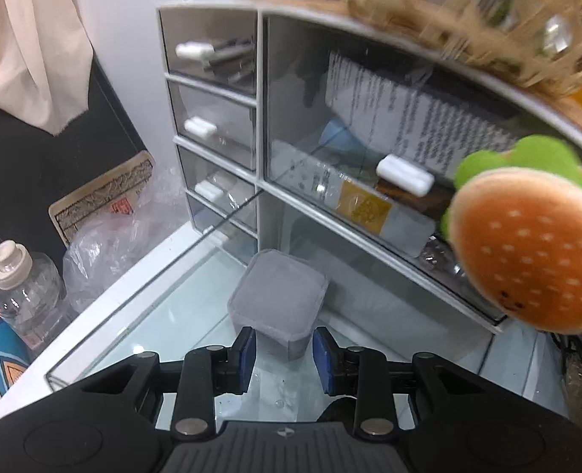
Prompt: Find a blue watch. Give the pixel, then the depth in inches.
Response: This photo doesn't show any blue watch.

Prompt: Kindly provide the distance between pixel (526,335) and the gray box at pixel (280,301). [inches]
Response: Close to 8.8 inches.

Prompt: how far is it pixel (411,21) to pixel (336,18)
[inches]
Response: It's about 1.2 inches.

